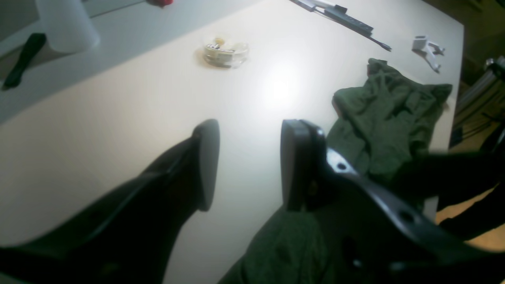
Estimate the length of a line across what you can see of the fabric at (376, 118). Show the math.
Actual span ≈ 18.8 cm
Edge pixels: (333, 102), (430, 139)
Span in the image = √((430 - 333)² + (139 - 102)²) = 104 px
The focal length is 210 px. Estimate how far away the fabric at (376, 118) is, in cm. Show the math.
Depth = focal length · actual span / span in the image = 210 · 18.8 / 104 = 38.0 cm
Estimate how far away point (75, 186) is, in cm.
26.6
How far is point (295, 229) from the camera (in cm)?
26.4
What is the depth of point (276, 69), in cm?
45.3
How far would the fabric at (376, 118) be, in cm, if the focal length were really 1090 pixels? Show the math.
Depth = focal length · actual span / span in the image = 1090 · 18.8 / 104 = 197.0 cm
